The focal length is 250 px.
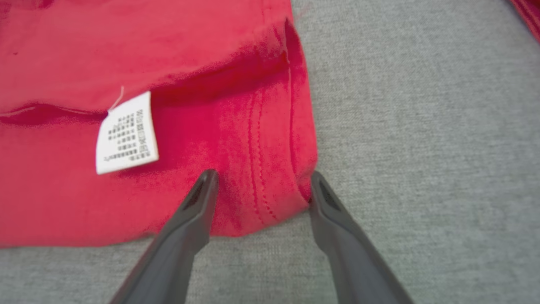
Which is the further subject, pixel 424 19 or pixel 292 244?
pixel 424 19

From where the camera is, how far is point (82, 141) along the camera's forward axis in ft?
0.41

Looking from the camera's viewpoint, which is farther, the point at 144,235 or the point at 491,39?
the point at 491,39

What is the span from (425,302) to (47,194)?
0.562ft

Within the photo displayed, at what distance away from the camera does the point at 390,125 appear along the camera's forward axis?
0.11 metres

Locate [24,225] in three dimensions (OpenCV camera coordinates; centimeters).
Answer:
(-12.1, 3.7, 11.0)

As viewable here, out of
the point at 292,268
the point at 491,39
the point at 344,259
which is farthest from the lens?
the point at 491,39

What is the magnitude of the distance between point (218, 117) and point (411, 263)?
0.10m

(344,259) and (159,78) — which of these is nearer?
(344,259)

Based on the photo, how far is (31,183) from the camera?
11.9 cm

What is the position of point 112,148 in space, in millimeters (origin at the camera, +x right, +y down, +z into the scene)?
(-64, -1, 97)

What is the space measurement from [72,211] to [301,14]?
16.3cm

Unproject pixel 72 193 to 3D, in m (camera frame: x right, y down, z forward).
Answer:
(-0.097, 0.020, 0.114)

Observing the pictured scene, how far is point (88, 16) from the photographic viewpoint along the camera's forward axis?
0.18m

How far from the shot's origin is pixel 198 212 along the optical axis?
82mm

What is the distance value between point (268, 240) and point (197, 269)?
3.1 centimetres

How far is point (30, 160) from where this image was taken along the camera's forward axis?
12.5 cm

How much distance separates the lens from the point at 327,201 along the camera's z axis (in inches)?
3.60

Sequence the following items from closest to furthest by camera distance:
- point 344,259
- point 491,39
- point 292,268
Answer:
1. point 344,259
2. point 292,268
3. point 491,39

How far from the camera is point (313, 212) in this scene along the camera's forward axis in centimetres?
9.0

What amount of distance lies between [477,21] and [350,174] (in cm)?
11.1

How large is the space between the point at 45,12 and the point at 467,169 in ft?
1.01

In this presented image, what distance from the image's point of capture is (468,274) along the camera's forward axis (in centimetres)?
8.8
